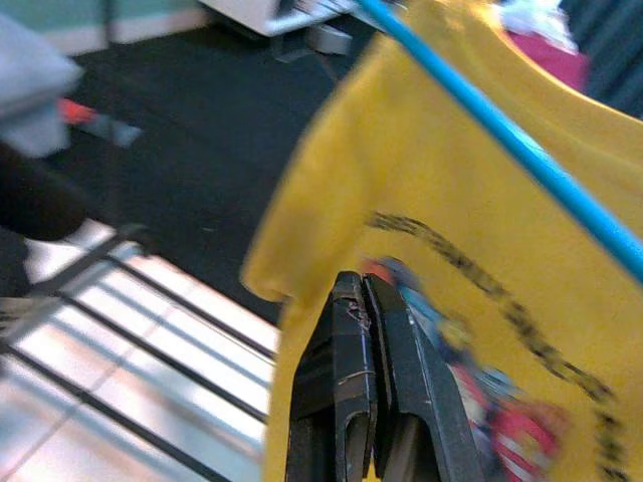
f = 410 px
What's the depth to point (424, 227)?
Seen from the camera, point (424, 227) lies at a depth of 0.258 m.

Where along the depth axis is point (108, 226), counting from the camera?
From where the picture was taken, point (108, 226) is about 0.914 m away.

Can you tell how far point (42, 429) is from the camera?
The camera depth at point (42, 429) is 0.565 m.

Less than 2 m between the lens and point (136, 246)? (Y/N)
Y

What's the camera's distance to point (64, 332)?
From the lens, point (64, 332) is about 0.680 m away.

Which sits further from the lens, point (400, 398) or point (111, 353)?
Of point (111, 353) and point (400, 398), the one with the larger depth is point (111, 353).

